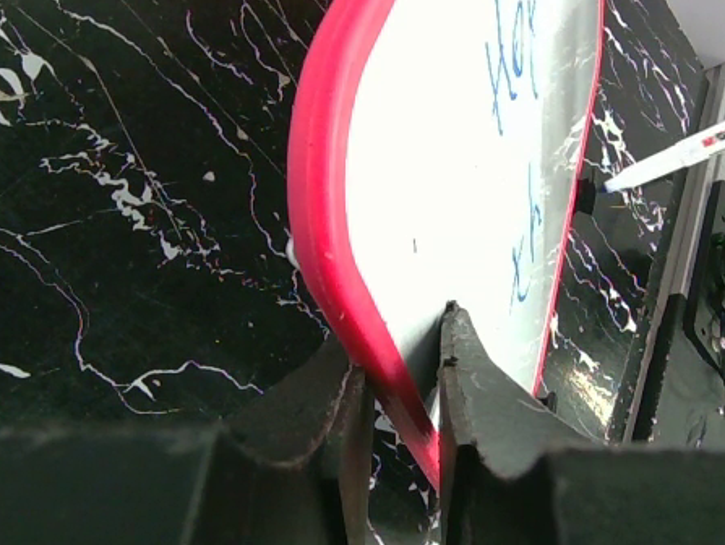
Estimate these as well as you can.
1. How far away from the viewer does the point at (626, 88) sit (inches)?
About 20.6 in.
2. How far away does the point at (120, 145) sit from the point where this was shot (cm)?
Roughly 24.6 cm.
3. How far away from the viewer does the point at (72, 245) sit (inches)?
Depth: 9.0 in.
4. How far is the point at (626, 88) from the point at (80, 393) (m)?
Approximately 0.487 m.
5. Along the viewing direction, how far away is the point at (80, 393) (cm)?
22.1 cm.
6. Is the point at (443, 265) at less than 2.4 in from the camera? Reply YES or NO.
NO
